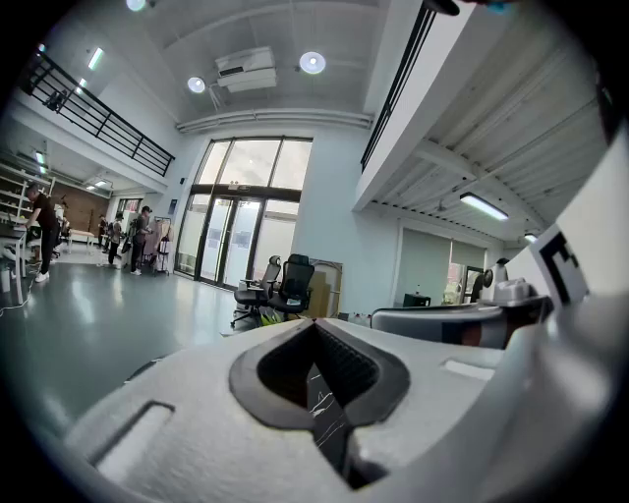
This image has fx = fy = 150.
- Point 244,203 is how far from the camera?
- 3.65 m
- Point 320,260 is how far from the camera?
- 3.12 m
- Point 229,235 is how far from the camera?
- 3.56 m
